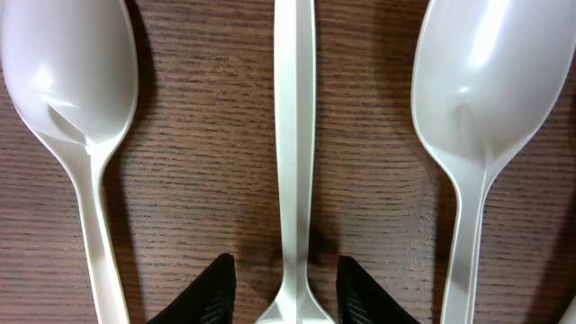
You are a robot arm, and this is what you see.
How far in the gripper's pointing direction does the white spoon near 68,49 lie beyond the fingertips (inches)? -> Around 0.3in to go.
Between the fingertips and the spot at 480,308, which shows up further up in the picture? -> In the picture, the fingertips appear further up.
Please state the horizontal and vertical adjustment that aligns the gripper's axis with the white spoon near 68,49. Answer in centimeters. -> Move the gripper 5.6cm to the left and 6.6cm up.
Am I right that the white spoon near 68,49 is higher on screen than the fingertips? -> Yes.
